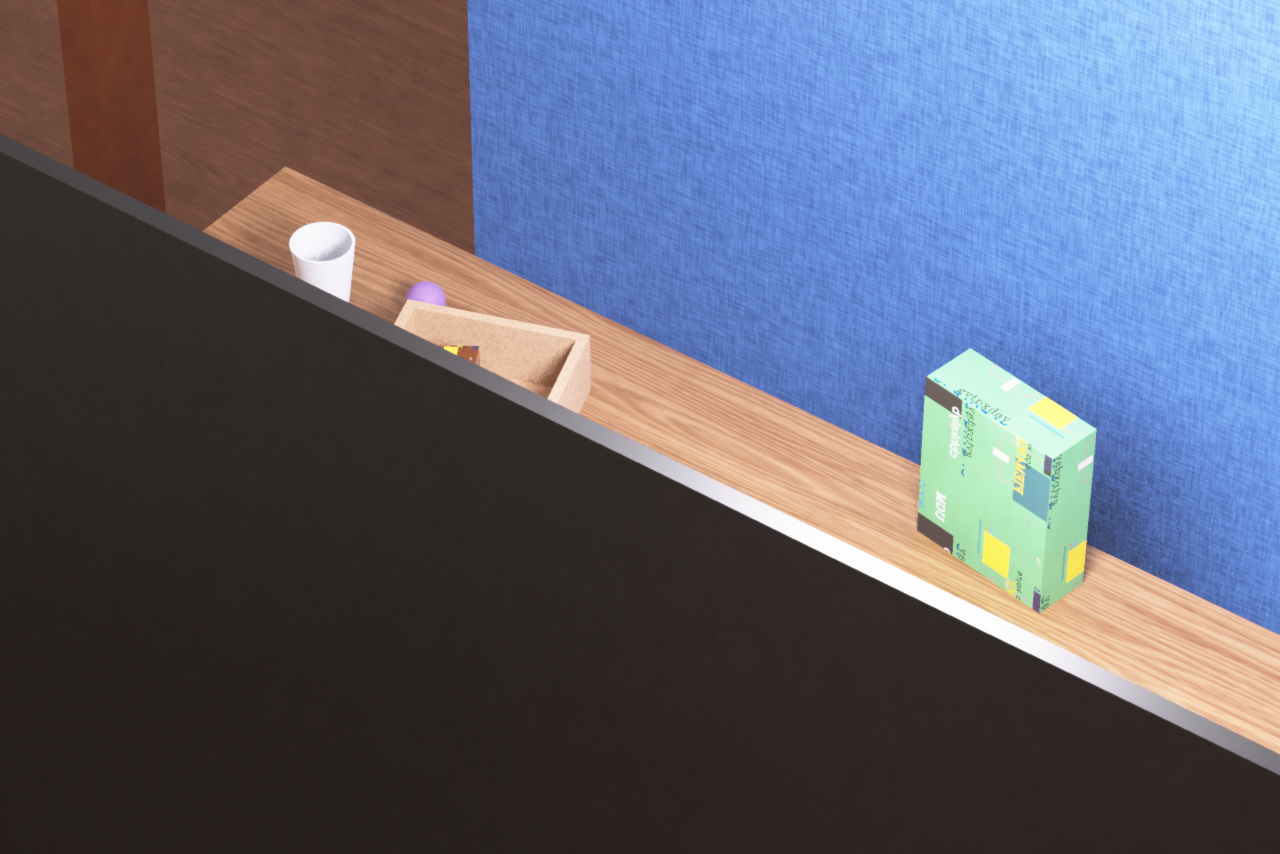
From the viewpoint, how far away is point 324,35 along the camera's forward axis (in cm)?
673.3

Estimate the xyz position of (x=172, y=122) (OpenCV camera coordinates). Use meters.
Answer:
(-0.683, -0.445, 6.572)

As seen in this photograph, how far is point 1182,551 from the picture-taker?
4977 mm

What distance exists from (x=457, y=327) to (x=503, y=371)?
0.227 ft

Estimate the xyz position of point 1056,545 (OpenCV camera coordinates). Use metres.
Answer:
(0.409, 0.116, 4.413)

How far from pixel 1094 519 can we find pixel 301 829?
3.599ft

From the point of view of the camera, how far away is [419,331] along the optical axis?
15.472 feet

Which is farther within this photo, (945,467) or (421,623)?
(945,467)

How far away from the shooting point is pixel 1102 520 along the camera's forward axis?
16.497 feet

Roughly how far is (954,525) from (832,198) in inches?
24.78

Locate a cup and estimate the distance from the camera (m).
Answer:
(324,257), 4.807 m

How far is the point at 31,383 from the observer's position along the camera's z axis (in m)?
4.247

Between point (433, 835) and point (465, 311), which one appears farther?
point (465, 311)

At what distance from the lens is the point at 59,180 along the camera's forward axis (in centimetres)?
403.7

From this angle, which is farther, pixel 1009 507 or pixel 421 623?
pixel 1009 507

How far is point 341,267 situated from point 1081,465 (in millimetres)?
860

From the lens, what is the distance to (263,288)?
3.939 metres

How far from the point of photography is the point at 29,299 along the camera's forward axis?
13.685ft
